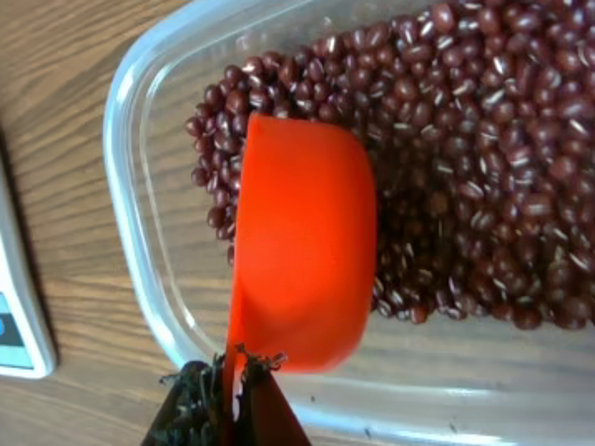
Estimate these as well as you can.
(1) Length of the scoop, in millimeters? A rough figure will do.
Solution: 58 millimetres
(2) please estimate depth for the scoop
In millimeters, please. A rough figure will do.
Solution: 116 millimetres
